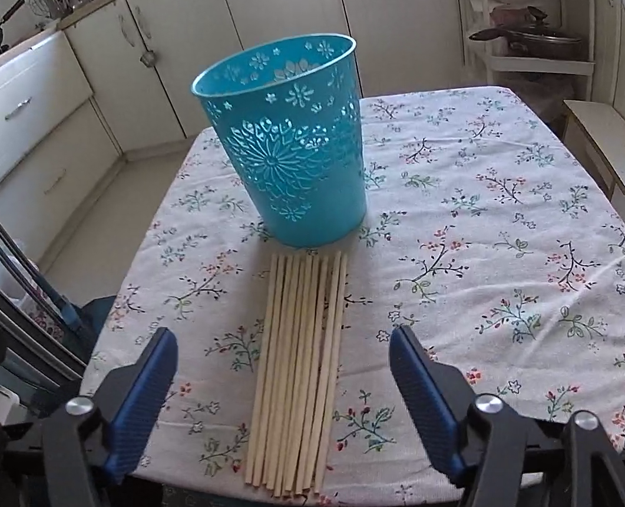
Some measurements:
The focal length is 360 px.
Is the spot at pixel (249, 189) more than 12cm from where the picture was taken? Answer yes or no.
Yes
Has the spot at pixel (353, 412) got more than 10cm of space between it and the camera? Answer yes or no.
Yes
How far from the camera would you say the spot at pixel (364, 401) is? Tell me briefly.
Maybe 21.4cm.
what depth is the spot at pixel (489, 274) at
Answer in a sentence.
That's 25.7cm.
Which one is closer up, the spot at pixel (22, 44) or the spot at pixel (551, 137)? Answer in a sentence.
That would be the spot at pixel (551, 137).
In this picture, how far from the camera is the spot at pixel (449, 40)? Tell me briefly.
About 94.9cm.
